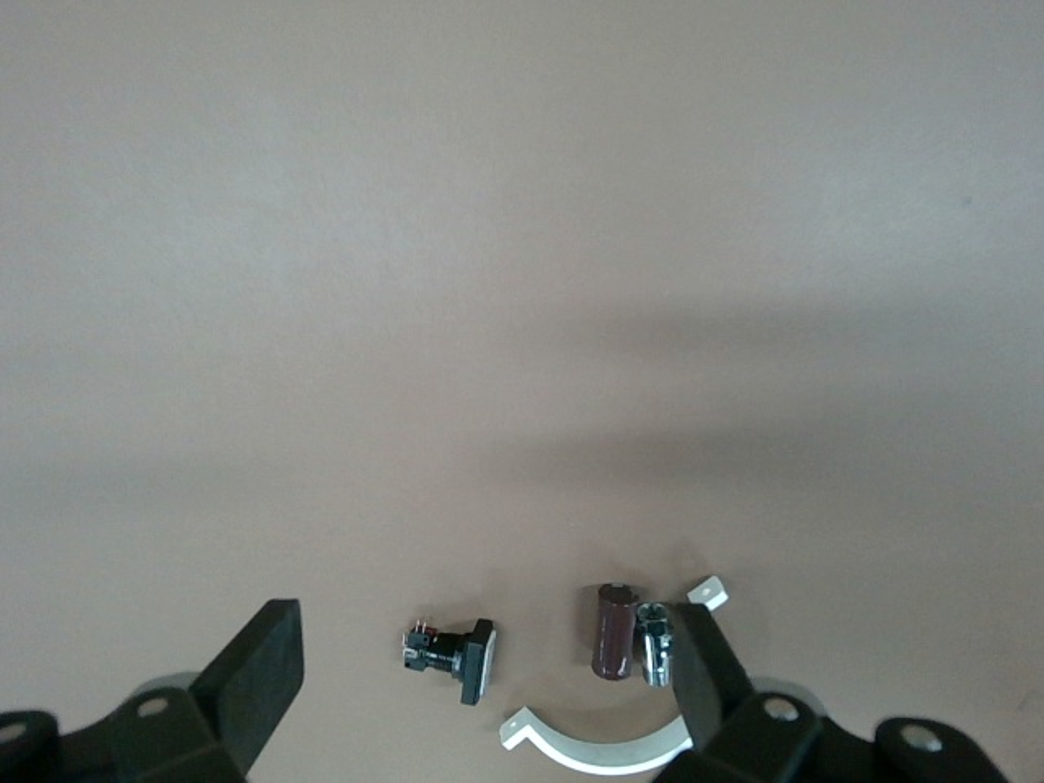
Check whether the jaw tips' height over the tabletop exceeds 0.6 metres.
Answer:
no
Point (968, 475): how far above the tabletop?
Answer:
It's 0.000 metres up.
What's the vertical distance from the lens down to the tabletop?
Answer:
The camera is at 0.425 metres.
